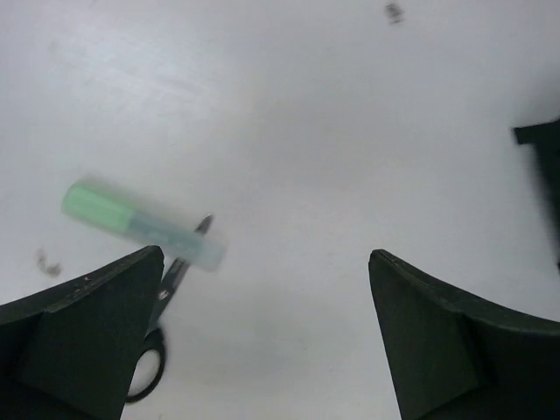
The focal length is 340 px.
Query: In this image, is the black-handled scissors less than 40 centimeters from the tips of the fingers?
(1) No (2) Yes
Result: 2
Query: lateral offset of the green-capped highlighter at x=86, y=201 from the end effector's fingertips.
(1) right 12.8 centimeters (2) left 12.8 centimeters
Result: 2
Query: Along the approach axis, how far is the green-capped highlighter ahead of the jaws?
(1) 3.7 centimeters (2) 7.5 centimeters (3) 1.9 centimeters (4) 15.2 centimeters
Result: 2
